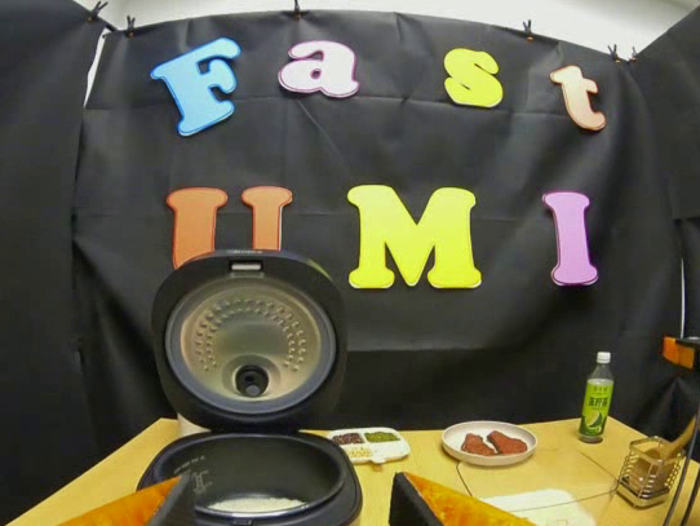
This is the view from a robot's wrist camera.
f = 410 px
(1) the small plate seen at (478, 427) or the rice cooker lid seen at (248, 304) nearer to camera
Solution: The rice cooker lid sits closer.
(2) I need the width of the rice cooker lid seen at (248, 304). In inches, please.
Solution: Just about 8.4 in.
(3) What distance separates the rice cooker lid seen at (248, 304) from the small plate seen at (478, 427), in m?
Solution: Approximately 0.647 m.
